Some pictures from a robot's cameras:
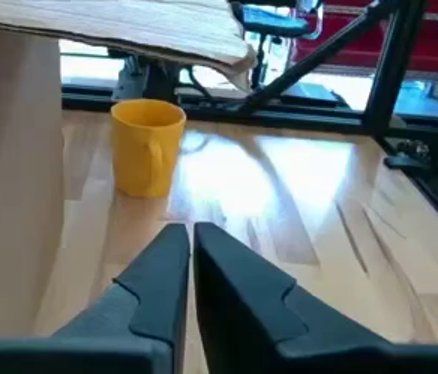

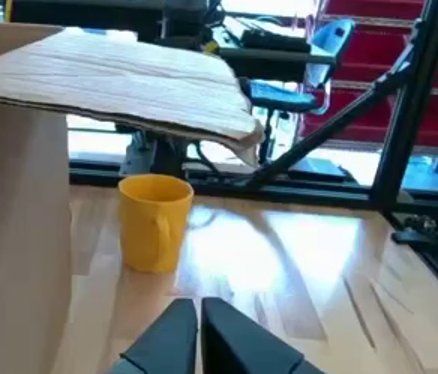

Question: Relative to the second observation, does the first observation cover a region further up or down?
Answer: Down

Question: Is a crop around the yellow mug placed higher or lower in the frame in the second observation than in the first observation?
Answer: Lower

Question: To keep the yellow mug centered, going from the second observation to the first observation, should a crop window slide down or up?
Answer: Up

